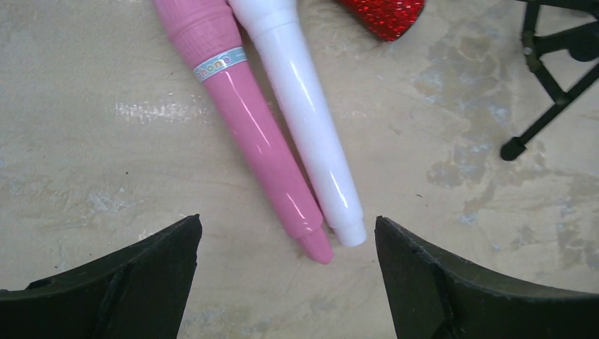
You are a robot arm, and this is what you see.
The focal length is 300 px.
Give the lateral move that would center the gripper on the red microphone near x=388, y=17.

6.7 cm right, roughly.

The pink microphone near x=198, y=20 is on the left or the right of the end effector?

From what I can see, left.

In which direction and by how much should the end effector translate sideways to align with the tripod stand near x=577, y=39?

Best guess: 19.0 cm right.

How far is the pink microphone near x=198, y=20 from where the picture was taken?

It's about 18.1 cm away.

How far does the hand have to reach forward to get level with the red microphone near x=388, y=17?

The red microphone near x=388, y=17: 14.1 cm.

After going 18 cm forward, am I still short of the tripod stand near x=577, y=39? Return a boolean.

False

